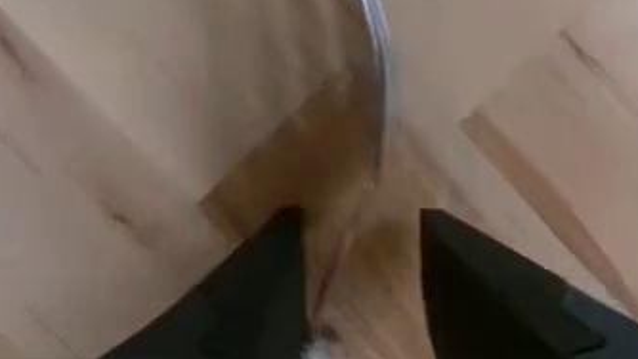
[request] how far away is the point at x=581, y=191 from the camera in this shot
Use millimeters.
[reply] Approx. 112 millimeters
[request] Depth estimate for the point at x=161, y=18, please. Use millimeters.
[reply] Approx. 104 millimeters
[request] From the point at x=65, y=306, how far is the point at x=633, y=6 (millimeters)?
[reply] Approx. 115 millimeters
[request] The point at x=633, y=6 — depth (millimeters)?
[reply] Approx. 105 millimeters
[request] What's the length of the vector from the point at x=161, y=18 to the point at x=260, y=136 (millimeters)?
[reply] Approx. 27 millimeters
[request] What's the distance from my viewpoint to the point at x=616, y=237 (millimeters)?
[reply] Approx. 114 millimeters
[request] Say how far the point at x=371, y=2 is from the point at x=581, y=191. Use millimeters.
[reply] Approx. 51 millimeters
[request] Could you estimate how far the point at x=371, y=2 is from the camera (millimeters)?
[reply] Approx. 104 millimeters
